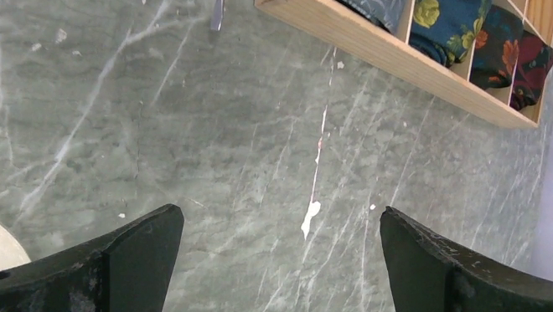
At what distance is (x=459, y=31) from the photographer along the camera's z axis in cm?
30.7

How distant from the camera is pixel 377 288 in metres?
0.38

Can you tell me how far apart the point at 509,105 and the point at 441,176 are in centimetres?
11.5

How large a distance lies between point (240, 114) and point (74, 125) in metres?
0.10

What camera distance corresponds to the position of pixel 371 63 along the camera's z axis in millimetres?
330

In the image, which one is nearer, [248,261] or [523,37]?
[248,261]

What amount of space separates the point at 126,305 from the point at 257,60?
7.80 inches

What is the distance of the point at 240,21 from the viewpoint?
0.829 ft

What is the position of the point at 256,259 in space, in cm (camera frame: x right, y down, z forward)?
(-1.5, 8.0, 27.8)

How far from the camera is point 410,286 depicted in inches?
4.18

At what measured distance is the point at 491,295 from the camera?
0.206ft

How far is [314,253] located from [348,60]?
173mm

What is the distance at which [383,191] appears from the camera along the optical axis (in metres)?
0.36

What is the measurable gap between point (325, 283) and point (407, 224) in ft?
0.76

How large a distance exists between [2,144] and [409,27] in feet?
0.91

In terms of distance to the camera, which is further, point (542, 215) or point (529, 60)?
point (542, 215)

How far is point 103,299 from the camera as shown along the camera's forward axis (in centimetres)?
9.0

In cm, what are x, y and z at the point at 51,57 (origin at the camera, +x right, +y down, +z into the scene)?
(-11.5, -5.0, 19.1)

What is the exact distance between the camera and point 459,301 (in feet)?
0.25

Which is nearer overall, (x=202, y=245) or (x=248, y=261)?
(x=202, y=245)

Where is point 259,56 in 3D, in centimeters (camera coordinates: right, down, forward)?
(-1.2, -7.2, 26.4)

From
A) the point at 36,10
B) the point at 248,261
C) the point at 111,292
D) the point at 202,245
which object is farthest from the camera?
the point at 248,261

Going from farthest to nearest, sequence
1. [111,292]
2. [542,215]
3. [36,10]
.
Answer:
[542,215] → [36,10] → [111,292]
